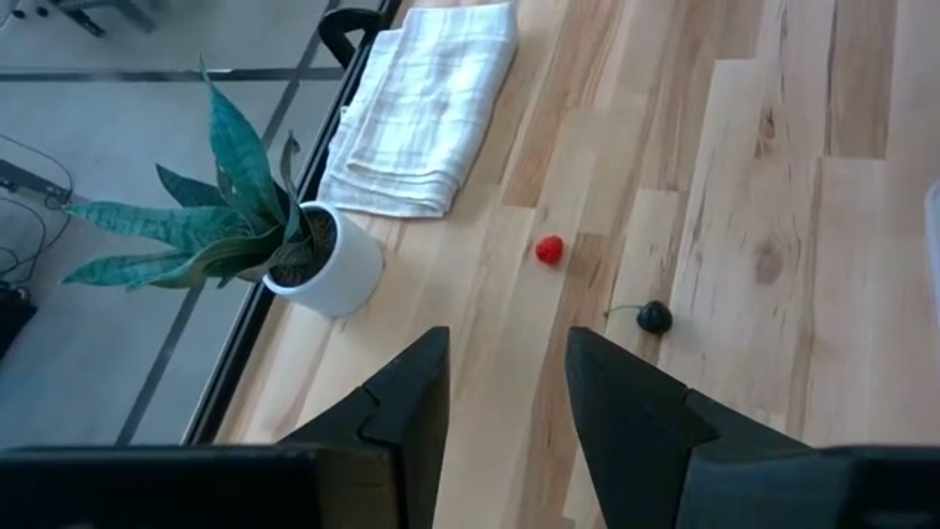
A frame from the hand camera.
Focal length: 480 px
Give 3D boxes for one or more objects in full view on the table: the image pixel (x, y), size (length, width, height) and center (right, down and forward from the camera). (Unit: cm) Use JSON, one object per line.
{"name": "dark cherry", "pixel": [654, 318], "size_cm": [2.4, 2.2, 2.0], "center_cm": [14.6, 4.4, 37.0]}
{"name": "red raspberry", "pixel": [548, 250], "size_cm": [2.3, 2.1, 1.6], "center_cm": [7.3, -1.1, 42.8]}

